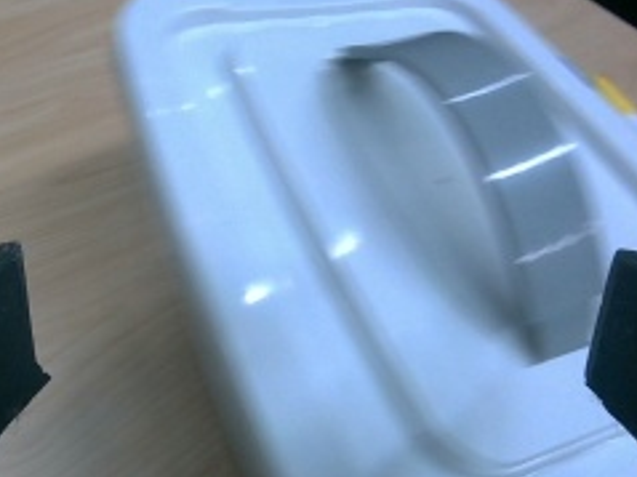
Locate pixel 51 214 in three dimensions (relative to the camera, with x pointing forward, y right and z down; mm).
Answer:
(302, -146, -13)

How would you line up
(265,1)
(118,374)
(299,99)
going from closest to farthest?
(299,99), (265,1), (118,374)

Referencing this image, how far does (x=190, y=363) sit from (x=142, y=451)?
46 millimetres

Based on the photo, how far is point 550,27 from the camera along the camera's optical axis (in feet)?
1.754

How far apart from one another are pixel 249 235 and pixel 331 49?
10.0 centimetres

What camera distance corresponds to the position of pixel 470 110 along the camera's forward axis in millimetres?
173

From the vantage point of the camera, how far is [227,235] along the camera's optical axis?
0.164 m

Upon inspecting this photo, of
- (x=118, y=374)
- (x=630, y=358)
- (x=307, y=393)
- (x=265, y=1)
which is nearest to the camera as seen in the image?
(x=630, y=358)

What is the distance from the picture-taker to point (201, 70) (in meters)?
0.203

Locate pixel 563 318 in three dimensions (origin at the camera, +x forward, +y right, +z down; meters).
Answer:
(0.174, 0.070, 0.023)

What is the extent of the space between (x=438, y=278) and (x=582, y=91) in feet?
0.403

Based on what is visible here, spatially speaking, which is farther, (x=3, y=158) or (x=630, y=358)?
(x=3, y=158)

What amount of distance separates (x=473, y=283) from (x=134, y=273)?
181 mm

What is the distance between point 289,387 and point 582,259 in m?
0.093

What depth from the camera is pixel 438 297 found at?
0.174 meters

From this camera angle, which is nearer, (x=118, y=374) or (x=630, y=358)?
(x=630, y=358)

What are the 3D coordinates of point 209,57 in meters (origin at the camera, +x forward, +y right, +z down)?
(0.209, -0.040, -0.066)

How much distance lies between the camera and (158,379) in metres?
0.262

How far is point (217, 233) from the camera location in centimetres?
16.3

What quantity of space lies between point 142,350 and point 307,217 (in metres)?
0.136

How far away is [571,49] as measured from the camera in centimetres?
51.8

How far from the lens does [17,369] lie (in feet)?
0.264

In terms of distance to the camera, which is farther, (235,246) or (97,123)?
(97,123)
